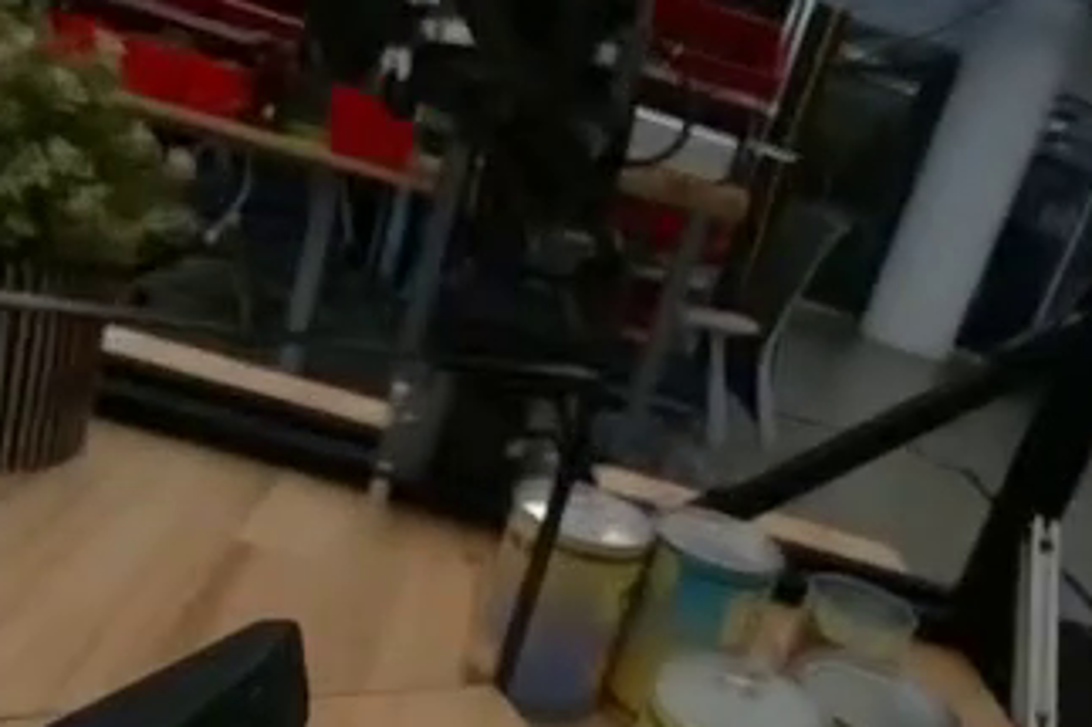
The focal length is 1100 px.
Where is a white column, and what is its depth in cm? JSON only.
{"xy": [961, 184], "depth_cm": 474.7}
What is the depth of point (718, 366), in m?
3.543
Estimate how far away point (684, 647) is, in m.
0.513
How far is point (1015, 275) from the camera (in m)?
4.791
